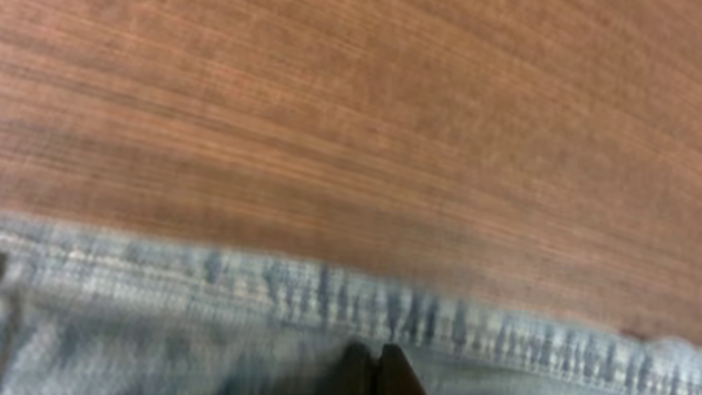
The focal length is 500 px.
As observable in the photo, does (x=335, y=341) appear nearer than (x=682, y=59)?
Yes

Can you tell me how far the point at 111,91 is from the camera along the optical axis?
0.299ft

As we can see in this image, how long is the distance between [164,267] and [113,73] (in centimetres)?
3.6

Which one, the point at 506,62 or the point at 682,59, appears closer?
the point at 506,62

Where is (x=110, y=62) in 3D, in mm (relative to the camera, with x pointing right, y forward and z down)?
(-43, 92, -24)

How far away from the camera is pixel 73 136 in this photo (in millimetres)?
88

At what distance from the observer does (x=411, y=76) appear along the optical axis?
11.9 cm

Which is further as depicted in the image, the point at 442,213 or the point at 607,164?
the point at 607,164

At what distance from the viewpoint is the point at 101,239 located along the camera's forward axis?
8.7 centimetres

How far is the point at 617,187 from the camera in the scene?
14.5cm

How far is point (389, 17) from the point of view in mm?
118

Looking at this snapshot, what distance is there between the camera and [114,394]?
8.6cm

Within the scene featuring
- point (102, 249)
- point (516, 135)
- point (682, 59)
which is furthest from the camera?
point (682, 59)

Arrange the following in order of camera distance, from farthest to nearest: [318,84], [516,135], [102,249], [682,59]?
[682,59], [516,135], [318,84], [102,249]

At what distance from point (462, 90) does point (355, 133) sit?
3.3 centimetres

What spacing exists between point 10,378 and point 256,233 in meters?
0.045

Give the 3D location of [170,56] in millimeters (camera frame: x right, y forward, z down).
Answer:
(-34, 96, -27)

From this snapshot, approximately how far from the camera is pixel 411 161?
0.116 meters

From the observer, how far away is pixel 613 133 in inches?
5.81

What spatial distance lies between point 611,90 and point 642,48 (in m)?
0.025

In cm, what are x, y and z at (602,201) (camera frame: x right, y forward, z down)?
(7.3, 14.2, 0.1)

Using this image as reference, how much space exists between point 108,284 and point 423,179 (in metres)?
0.068

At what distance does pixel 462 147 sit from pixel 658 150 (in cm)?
7.9
